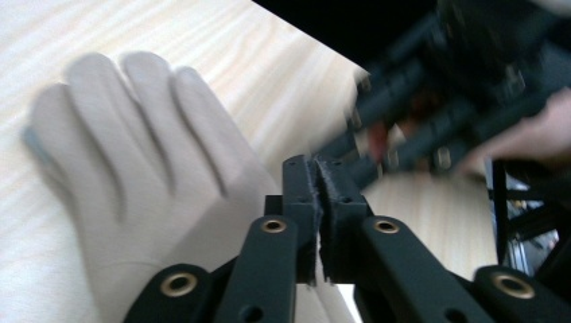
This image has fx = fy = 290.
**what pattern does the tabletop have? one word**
woodgrain

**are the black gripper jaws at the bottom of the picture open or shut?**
shut, tips together

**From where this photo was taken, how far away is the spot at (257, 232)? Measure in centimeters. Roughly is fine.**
~7 cm

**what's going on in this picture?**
a pale glove lies on a light wooden table in front of a black gripper, with another blurry dark gripper-like device and part of a person's hand at the right.

